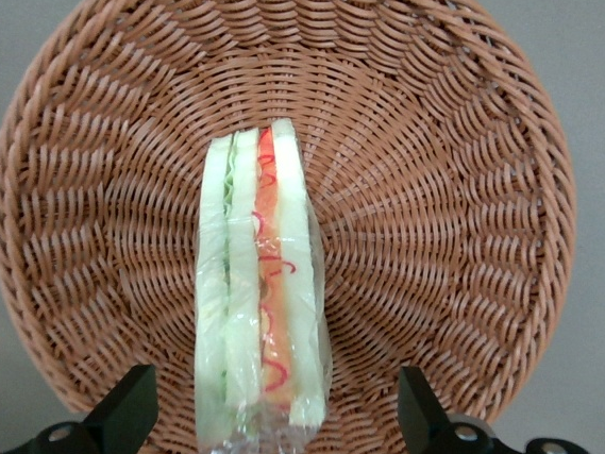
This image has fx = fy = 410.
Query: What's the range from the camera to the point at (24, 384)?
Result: Around 0.286 m
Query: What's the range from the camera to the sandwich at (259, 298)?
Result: Around 0.158 m
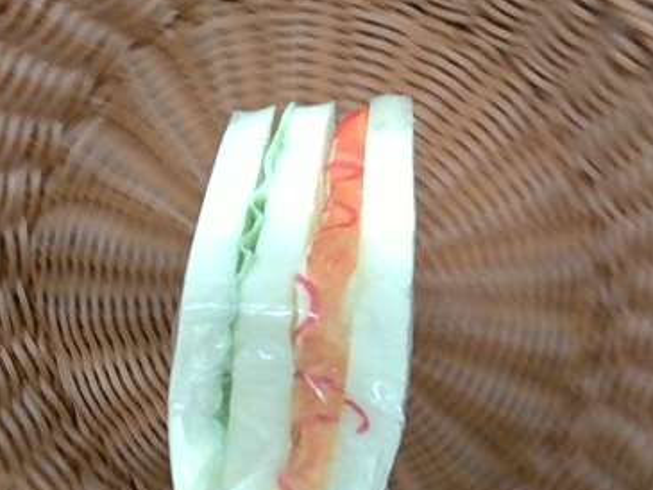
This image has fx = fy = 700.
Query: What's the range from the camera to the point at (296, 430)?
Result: Around 0.127 m
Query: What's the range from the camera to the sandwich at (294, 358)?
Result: Around 0.134 m
